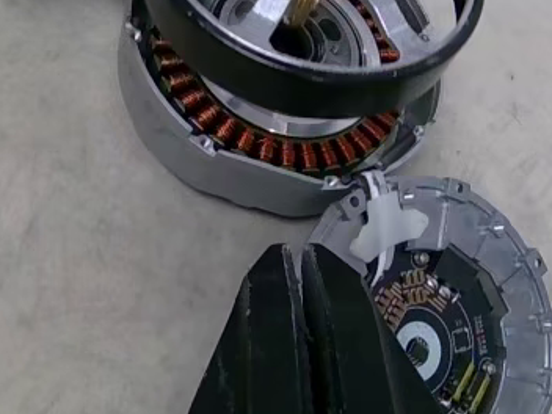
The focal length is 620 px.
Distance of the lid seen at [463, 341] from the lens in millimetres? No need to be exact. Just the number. 157
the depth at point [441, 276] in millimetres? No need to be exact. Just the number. 157
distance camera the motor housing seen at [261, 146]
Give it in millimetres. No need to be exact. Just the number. 147
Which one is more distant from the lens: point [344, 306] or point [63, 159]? point [63, 159]
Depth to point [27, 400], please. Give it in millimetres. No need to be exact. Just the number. 129
